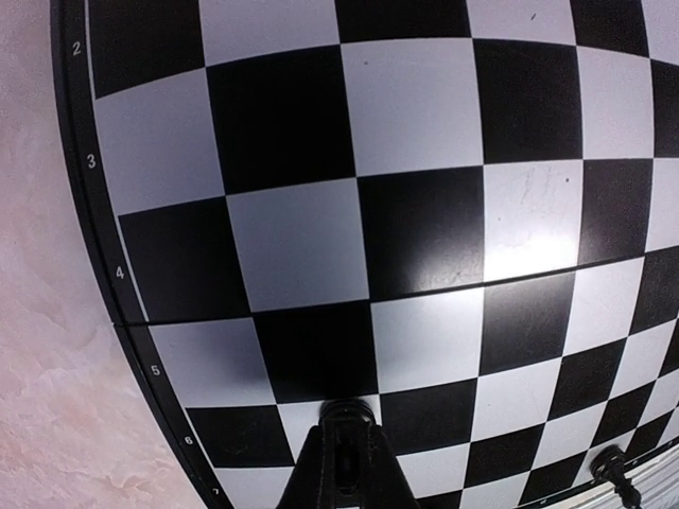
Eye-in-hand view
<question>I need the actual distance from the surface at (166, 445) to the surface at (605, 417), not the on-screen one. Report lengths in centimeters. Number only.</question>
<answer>19.1</answer>
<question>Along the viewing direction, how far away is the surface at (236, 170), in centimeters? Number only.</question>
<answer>8.5</answer>
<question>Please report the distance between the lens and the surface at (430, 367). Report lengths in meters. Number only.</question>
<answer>0.106</answer>
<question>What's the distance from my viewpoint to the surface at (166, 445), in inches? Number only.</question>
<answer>5.4</answer>
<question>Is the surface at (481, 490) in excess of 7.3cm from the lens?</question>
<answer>yes</answer>
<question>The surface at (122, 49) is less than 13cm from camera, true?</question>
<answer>yes</answer>
